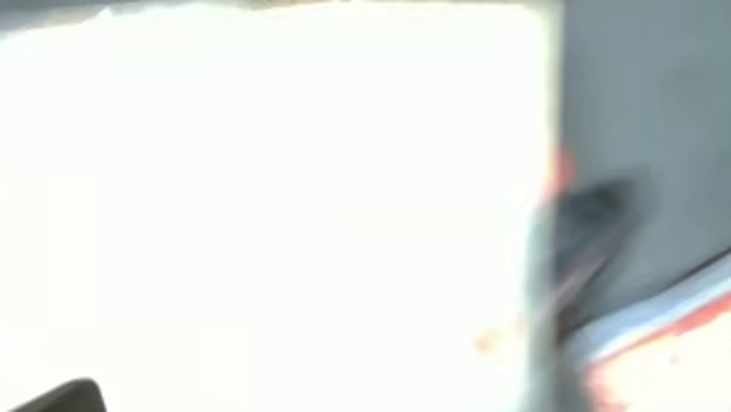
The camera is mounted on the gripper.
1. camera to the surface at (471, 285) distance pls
21.9 centimeters.
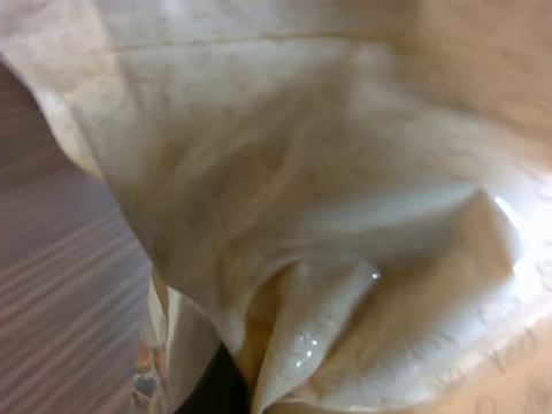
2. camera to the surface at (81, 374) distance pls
19.8 centimeters.
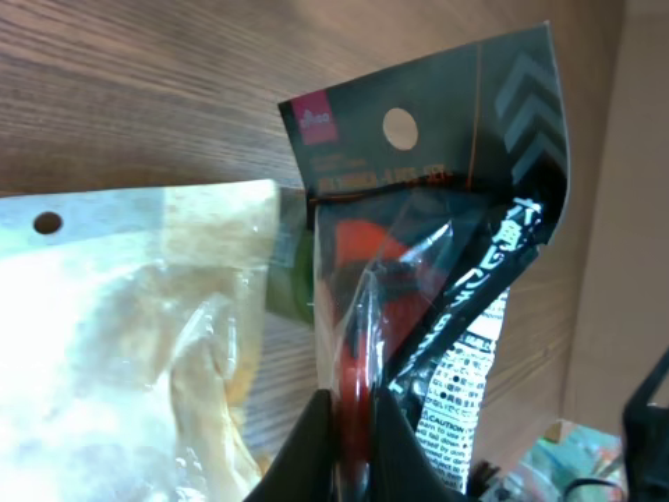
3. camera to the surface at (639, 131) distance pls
78.1 centimeters.
